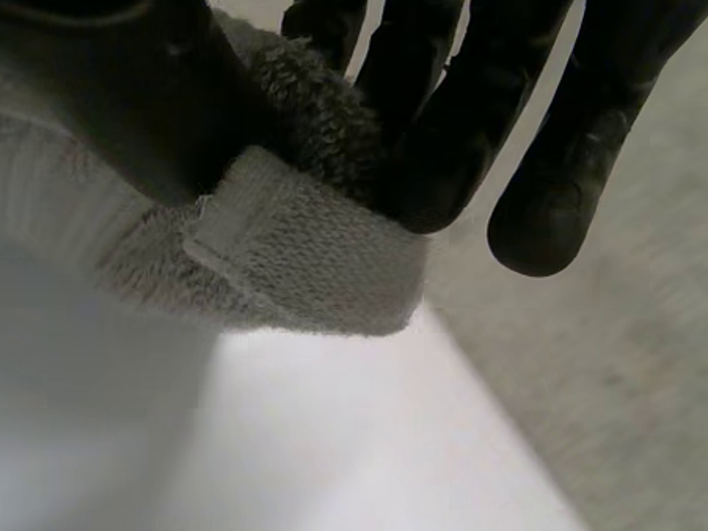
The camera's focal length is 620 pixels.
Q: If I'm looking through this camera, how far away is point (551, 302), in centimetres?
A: 58.6 cm
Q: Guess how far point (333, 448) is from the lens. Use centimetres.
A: 37.9 cm
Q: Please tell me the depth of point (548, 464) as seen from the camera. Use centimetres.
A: 59.5 cm
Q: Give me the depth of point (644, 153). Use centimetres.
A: 53.9 cm
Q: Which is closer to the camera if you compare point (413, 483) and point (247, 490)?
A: point (247, 490)
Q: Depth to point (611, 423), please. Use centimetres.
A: 56.7 cm
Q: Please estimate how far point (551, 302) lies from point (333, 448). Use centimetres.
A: 29.8 cm
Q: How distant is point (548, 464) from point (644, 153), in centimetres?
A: 30.1 cm
